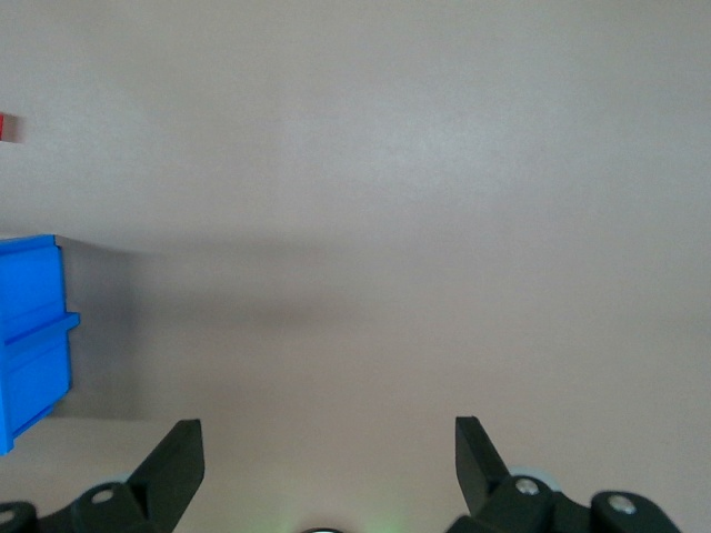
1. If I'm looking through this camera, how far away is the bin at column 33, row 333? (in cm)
About 55 centimetres.
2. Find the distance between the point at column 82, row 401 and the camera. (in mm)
Roughly 660 millimetres from the viewpoint.
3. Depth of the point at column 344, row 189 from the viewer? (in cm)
Somewhere near 60 centimetres.
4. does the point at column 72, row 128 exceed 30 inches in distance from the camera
no
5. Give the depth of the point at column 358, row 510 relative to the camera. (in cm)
About 70 centimetres from the camera.
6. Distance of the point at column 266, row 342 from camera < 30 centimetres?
no
